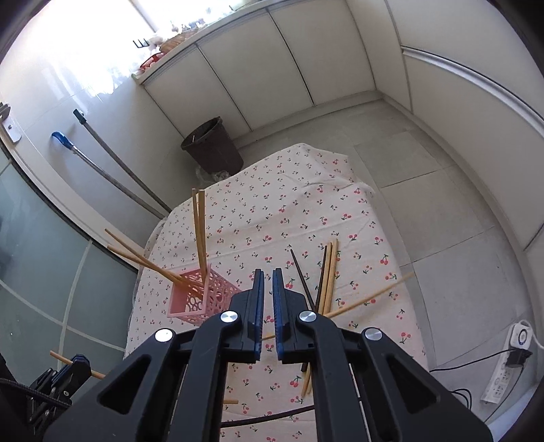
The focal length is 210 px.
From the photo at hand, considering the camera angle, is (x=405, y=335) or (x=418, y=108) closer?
(x=405, y=335)

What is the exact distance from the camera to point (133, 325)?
424 mm

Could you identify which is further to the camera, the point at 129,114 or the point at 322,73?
the point at 322,73

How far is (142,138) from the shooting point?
0.85 metres

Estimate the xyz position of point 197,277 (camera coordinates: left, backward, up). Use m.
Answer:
(0.111, -0.309, -0.083)

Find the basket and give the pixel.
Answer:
[201,295]

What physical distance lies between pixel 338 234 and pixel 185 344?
1.018ft

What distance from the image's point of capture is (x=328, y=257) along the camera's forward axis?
12.37 inches

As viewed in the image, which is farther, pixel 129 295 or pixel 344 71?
pixel 344 71

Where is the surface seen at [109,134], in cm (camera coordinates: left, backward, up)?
(68.7, -64.8, 39.1)

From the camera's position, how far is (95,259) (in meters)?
0.43

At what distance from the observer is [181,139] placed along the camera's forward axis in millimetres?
1158

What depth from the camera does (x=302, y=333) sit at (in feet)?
0.24

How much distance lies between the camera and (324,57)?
814mm

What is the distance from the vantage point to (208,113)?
1.07m

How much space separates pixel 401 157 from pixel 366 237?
610 mm

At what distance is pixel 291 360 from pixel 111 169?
907mm

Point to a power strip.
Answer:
(502,367)

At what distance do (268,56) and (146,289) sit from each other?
114.1 centimetres
